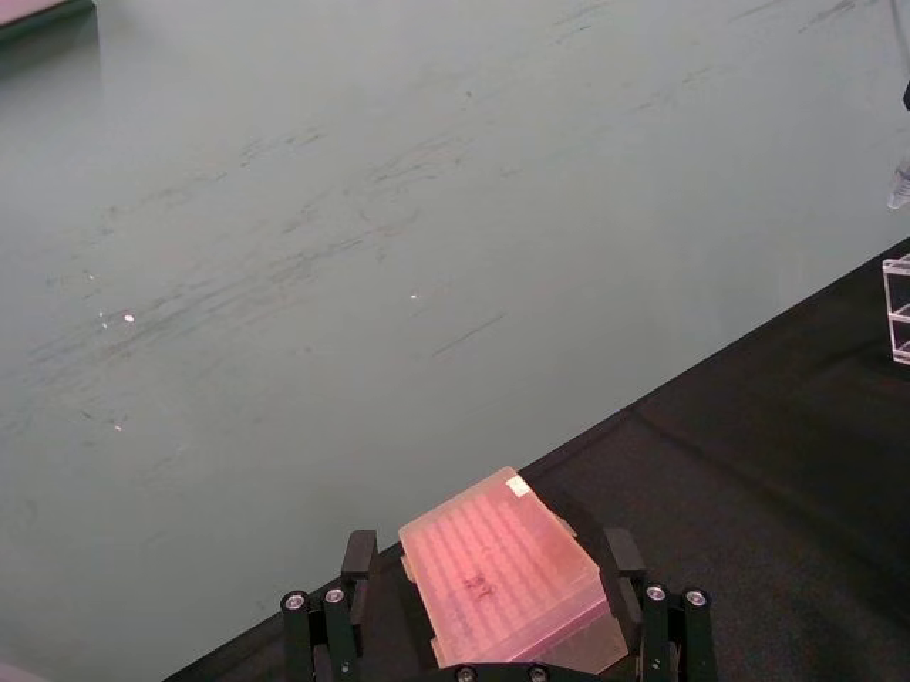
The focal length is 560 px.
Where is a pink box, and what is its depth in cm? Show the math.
Location: (509, 588)
Endpoints: (428, 613), (588, 557)
Size in the image = sqrt((588 - 428)^2 + (613 - 557)^2) = 170 px
Real size: about 7.4 cm
Distance = focal length * real size / size in the image = 560 * 7.4 / 170 = 24.4 cm
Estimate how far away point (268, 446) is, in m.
0.704
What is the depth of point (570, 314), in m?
0.822
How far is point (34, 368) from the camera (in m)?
0.602
